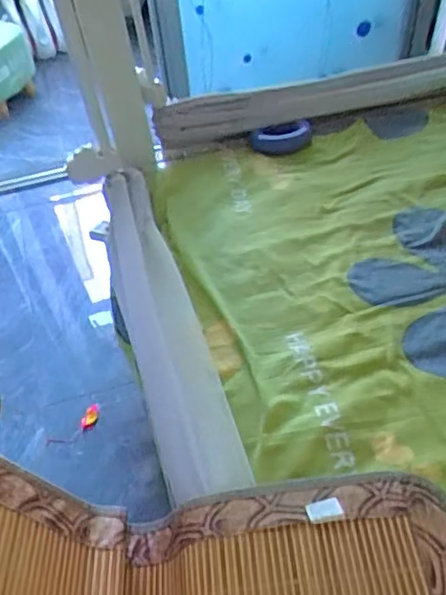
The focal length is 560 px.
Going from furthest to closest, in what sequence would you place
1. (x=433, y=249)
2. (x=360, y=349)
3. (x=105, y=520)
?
(x=433, y=249) > (x=360, y=349) > (x=105, y=520)

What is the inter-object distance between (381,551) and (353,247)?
0.493 m

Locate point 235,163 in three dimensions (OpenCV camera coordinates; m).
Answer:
(0.024, -0.250, 1.108)

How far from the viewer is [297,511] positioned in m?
0.624

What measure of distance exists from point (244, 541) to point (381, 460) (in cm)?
19.7

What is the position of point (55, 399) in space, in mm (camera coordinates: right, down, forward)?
(-418, 256, 1385)

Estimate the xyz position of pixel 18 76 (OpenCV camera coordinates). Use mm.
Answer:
(-772, -823, 2233)

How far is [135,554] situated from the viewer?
67.6cm

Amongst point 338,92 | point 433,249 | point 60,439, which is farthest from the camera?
point 60,439

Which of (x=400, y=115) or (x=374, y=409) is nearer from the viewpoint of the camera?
(x=374, y=409)

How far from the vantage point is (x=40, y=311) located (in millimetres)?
1679

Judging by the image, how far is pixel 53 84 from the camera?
7.599 feet

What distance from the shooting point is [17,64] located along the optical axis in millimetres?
2260

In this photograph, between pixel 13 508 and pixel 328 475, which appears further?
pixel 328 475

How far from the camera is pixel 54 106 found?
89.79 inches

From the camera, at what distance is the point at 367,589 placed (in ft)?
1.849

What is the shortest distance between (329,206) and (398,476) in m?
0.513

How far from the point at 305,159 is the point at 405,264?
0.315 metres

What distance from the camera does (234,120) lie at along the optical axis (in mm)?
1123

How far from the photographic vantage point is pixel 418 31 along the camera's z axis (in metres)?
2.433

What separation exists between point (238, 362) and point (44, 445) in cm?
69.8

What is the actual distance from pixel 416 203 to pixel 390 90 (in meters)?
0.302

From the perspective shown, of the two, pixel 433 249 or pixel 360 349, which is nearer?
pixel 360 349
